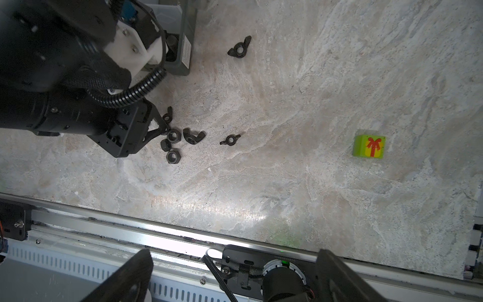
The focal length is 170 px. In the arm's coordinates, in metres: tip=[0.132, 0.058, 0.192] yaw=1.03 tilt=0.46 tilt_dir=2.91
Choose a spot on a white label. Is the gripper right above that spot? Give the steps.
White label: at (187, 51)
Going straight down, the gripper lands at: (252, 188)
Gap right in the picture: about -0.103 m
Gap up in the picture: about 0.202 m
Picture right, in the arm's axes = (cos(yaw), sin(yaw)) = (cos(1.03), sin(1.03)) = (0.515, 0.857)
Picture up, in the arm's axes = (-sin(yaw), cos(yaw)) = (-0.857, 0.515)
Move = gap right * picture right + gap up * picture up = -0.103 * (0.515, 0.857) + 0.202 * (-0.857, 0.515) = (-0.226, 0.016) m
Goal = tip + move = (0.132, 0.058) + (-0.226, 0.016) = (-0.094, 0.074) m
Distance to move = sqrt((-0.226)^2 + 0.016^2) = 0.227 m
Lined up (within 0.02 m)? 0.227 >= 0.02, so no
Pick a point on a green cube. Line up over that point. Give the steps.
Green cube: at (368, 143)
Going straight down, the gripper lands at: (252, 188)
Gap right in the picture: about 0.162 m
Gap up in the picture: about 0.069 m
Picture right, in the arm's axes = (cos(yaw), sin(yaw)) = (cos(1.03), sin(1.03)) = (0.515, 0.857)
Picture up, in the arm's axes = (-sin(yaw), cos(yaw)) = (-0.857, 0.515)
Move = gap right * picture right + gap up * picture up = 0.162 * (0.515, 0.857) + 0.069 * (-0.857, 0.515) = (0.024, 0.174) m
Goal = tip + move = (0.132, 0.058) + (0.024, 0.174) = (0.156, 0.232) m
Distance to move = sqrt(0.024^2 + 0.174^2) = 0.176 m
Lined up before moving (within 0.02 m)? 0.176 >= 0.02, so no
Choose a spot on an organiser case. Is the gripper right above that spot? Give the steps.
Organiser case: at (190, 17)
Going straight down, the gripper lands at: (252, 188)
Gap right in the picture: about -0.095 m
Gap up in the picture: about 0.244 m
Picture right, in the arm's axes = (cos(yaw), sin(yaw)) = (cos(1.03), sin(1.03)) = (0.515, 0.857)
Picture up, in the arm's axes = (-sin(yaw), cos(yaw)) = (-0.857, 0.515)
Move = gap right * picture right + gap up * picture up = -0.095 * (0.515, 0.857) + 0.244 * (-0.857, 0.515) = (-0.258, 0.044) m
Goal = tip + move = (0.132, 0.058) + (-0.258, 0.044) = (-0.126, 0.102) m
Distance to move = sqrt((-0.258)^2 + 0.044^2) = 0.262 m
Lined up (within 0.02 m)? 0.262 >= 0.02, so no
